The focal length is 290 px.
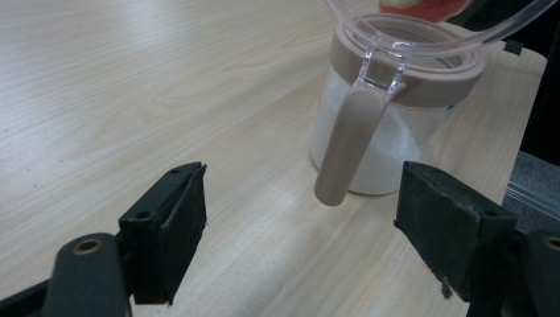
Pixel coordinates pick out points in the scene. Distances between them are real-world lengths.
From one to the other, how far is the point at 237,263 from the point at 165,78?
19.3cm

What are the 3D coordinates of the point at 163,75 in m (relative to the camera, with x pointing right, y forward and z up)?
(-0.111, 0.271, 0.079)

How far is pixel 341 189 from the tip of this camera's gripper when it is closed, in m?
0.046

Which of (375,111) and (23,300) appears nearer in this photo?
(23,300)

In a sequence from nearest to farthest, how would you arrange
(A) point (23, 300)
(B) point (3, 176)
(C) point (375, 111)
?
1. (A) point (23, 300)
2. (C) point (375, 111)
3. (B) point (3, 176)

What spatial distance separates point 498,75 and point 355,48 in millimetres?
313

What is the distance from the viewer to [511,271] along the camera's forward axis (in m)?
0.063

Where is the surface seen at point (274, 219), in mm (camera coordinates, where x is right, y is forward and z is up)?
(-4, 179, -38)

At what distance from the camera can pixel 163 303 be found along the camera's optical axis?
6.9 cm

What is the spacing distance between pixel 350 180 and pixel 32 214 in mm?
180

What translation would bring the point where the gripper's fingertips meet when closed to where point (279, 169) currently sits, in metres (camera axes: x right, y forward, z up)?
(-0.010, 0.094, 0.000)

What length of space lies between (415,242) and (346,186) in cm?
6.2

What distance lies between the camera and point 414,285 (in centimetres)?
15.9

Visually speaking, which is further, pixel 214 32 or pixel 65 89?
pixel 214 32

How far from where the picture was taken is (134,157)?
0.654 feet

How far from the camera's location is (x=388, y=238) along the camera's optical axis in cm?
17.8

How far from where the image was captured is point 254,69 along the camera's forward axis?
29.8cm

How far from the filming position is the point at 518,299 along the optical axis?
6.1cm

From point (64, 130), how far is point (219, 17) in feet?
0.816

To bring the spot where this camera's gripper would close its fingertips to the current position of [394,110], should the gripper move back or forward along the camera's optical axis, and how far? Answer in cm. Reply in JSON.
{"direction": "forward", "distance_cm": 3.0}

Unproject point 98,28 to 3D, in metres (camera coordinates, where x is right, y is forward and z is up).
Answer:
(-0.205, 0.321, 0.147)

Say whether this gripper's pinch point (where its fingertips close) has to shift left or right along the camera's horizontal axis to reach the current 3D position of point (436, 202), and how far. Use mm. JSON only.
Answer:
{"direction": "right", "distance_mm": 34}

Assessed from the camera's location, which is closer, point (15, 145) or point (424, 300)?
point (424, 300)

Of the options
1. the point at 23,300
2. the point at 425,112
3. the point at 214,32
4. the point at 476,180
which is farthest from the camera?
the point at 214,32

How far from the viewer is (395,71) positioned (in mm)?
122

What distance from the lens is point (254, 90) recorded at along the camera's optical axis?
270mm

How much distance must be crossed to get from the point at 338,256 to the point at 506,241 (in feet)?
0.359
